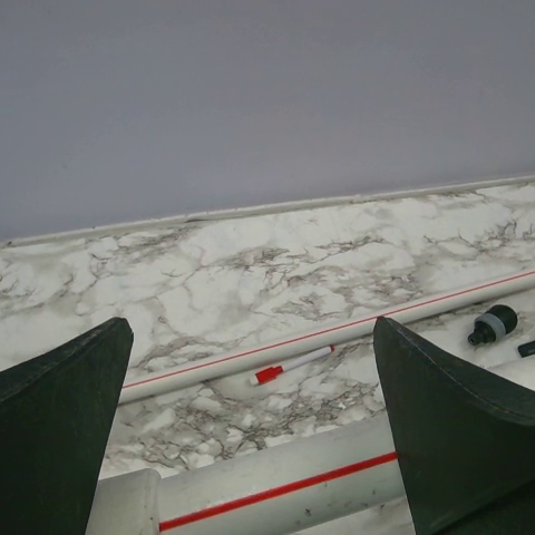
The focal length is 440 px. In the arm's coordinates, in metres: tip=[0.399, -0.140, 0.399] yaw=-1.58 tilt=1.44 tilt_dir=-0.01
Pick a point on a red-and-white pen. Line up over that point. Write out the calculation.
Red-and-white pen: pixel (272, 372)
Going straight down, the gripper lands at: (267, 481)
Offset right in the image ≈ 0.006 m
Offset up in the image ≈ 0.120 m
Image right, in the arm's axes = (cos(yaw), sin(yaw)) = (cos(-1.58), sin(-1.58)) = (-0.009, -1.000)
Image up, in the arm's axes = (-sin(yaw), cos(yaw)) = (1.000, -0.009)
Move = offset right * image right + offset up * image up = 0.006 * (-0.009, -1.000) + 0.120 * (1.000, -0.009) = (0.120, -0.007) m
Goal = tip + move = (0.399, -0.140) + (0.120, -0.007) = (0.519, -0.147) m
Length of the move = sqrt(0.120^2 + (-0.007)^2) = 0.120 m
Lined up before the move (within 0.02 m)? 0.120 >= 0.02, so no
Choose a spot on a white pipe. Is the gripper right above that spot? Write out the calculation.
White pipe: pixel (183, 376)
Going straight down, the gripper lands at: (267, 481)
Offset right in the image ≈ -0.102 m
Offset up in the image ≈ 0.114 m
Image right, in the arm's axes = (cos(yaw), sin(yaw)) = (cos(-1.58), sin(-1.58)) = (-0.009, -1.000)
Image up, in the arm's axes = (-sin(yaw), cos(yaw)) = (1.000, -0.009)
Move = offset right * image right + offset up * image up = -0.102 * (-0.009, -1.000) + 0.114 * (1.000, -0.009) = (0.115, 0.101) m
Goal = tip + move = (0.399, -0.140) + (0.115, 0.101) = (0.514, -0.039) m
Length of the move = sqrt(0.115^2 + 0.101^2) = 0.153 m
Lined up (within 0.02 m)? 0.153 >= 0.02, so no
